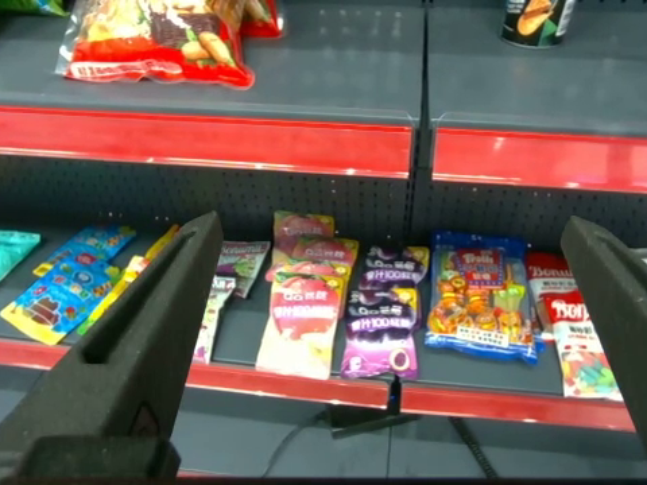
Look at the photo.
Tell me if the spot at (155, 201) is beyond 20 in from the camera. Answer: yes
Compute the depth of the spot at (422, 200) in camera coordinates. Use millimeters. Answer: 740
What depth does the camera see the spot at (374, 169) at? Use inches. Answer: 14.0
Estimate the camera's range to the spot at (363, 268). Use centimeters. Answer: 75.9
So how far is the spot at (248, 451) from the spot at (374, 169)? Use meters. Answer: 0.766
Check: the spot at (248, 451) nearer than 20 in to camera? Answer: no
